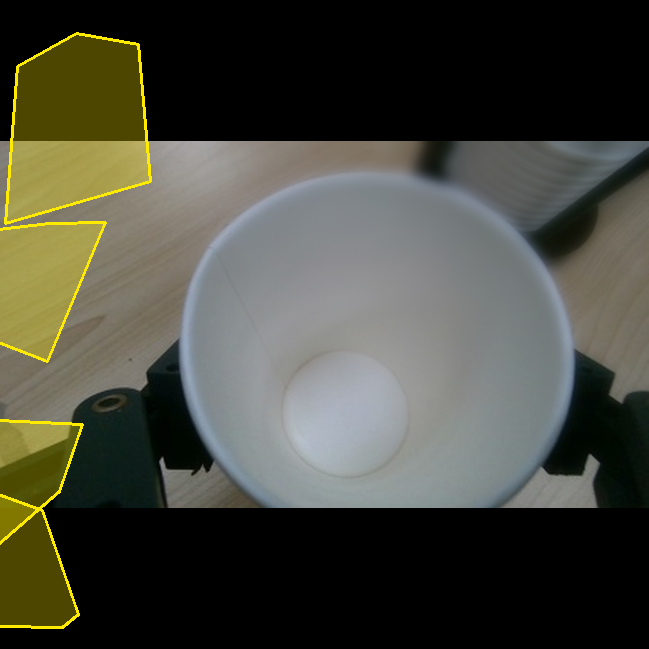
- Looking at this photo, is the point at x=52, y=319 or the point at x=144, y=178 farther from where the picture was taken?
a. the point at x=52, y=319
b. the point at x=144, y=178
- b.
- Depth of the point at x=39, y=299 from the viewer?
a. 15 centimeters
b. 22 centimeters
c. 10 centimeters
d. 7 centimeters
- a.
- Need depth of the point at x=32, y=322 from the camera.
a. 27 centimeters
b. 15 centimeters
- b.
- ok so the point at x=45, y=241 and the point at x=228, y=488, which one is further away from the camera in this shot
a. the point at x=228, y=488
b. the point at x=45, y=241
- b.
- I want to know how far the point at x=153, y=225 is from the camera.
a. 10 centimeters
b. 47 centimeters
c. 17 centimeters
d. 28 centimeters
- c.
